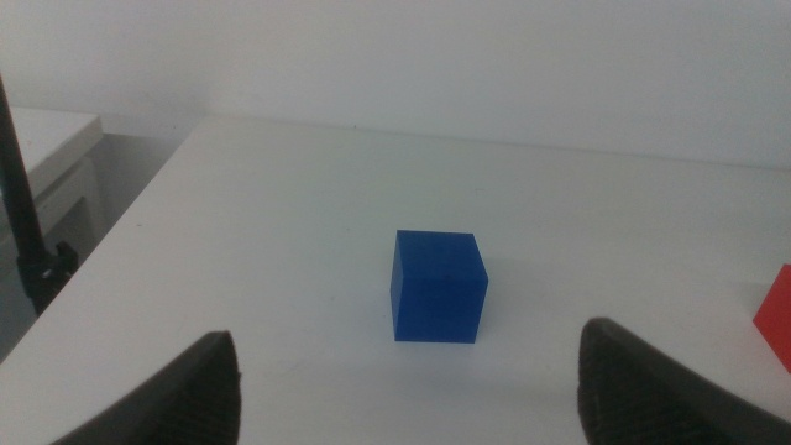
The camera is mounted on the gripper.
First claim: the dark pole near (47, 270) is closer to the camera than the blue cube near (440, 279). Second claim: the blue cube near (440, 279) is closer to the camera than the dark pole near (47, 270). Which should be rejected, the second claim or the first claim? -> The first claim
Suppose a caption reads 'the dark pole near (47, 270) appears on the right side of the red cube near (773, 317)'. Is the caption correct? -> No
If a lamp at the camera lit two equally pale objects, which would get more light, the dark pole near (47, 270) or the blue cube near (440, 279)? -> The blue cube
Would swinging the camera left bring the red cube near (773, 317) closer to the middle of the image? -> No
